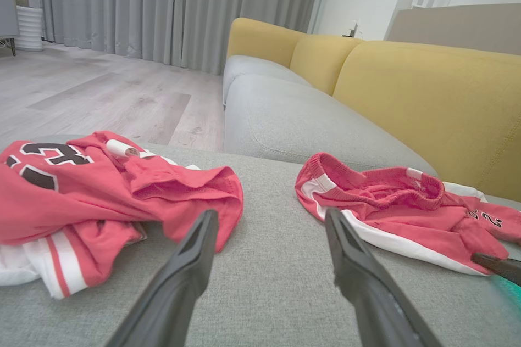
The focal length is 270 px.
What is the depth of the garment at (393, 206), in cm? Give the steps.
Actual size ≈ 23.0 cm
Edge pixels: (298, 176), (497, 240)
Apparent size = √((497 - 298)² + (240 - 176)²) = 209 px
Depth = focal length × actual size / apparent size = 270 × 23.0 / 209 = 29.7 cm
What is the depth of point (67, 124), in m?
1.229
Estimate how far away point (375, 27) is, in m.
1.801
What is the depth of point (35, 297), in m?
0.162
